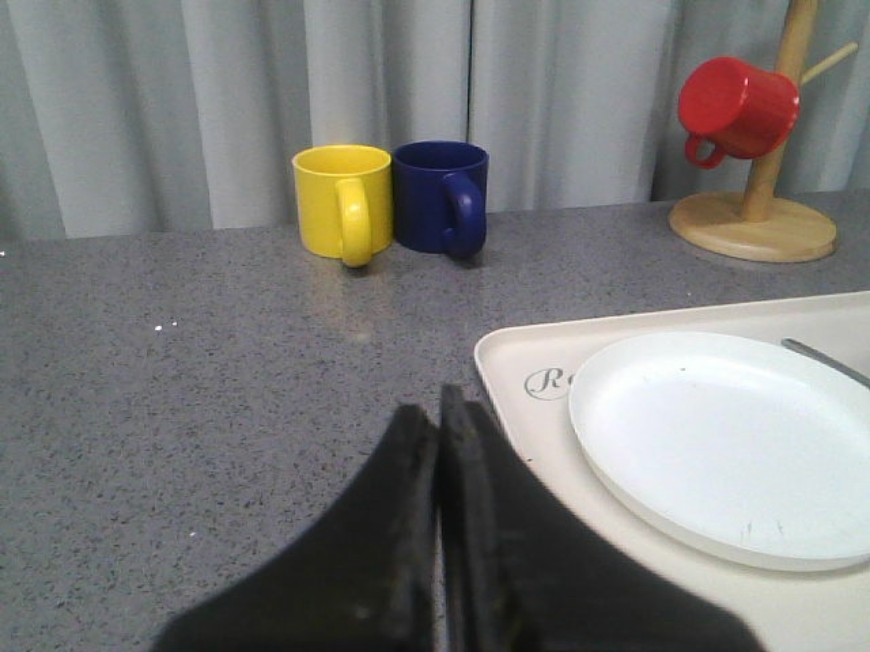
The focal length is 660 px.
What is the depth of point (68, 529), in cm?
33.4
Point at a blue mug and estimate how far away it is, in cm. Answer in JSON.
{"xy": [439, 175], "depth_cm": 57.1}
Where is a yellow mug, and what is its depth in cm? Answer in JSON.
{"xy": [343, 179], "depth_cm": 56.2}
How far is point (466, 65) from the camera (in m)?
0.626
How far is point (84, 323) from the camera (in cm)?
50.4
